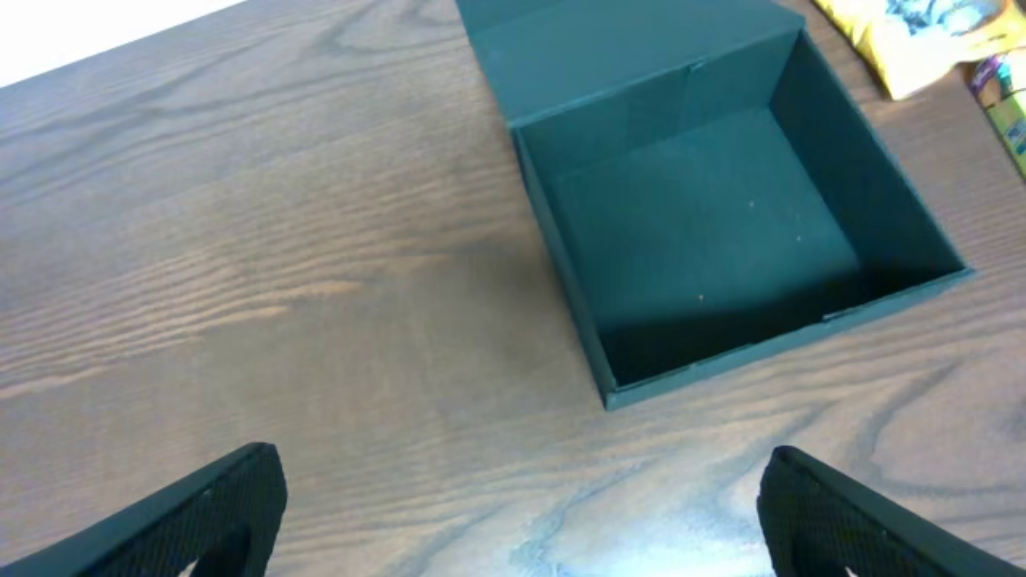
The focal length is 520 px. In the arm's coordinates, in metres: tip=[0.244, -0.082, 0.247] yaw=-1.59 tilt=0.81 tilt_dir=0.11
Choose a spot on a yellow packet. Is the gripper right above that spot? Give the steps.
Yellow packet: at (914, 37)
Spot straight below the gripper: (569, 477)
Error right in the image ≈ 0.255 m
Error up in the image ≈ 0.298 m
Image right, in the arm's axes = (cos(yaw), sin(yaw)) = (cos(-1.59), sin(-1.59)) = (-0.019, -1.000)
Image up, in the arm's axes = (-sin(yaw), cos(yaw)) = (1.000, -0.019)
Move = error right * image right + error up * image up = 0.255 * (-0.019, -1.000) + 0.298 * (1.000, -0.019) = (0.293, -0.261) m
New position = tip + move = (0.244, -0.082) + (0.293, -0.261) = (0.537, -0.343) m
Distance to move = sqrt(0.293^2 + (-0.261)^2) = 0.392 m
Lined up (within 0.02 m)? 0.392 >= 0.02, so no
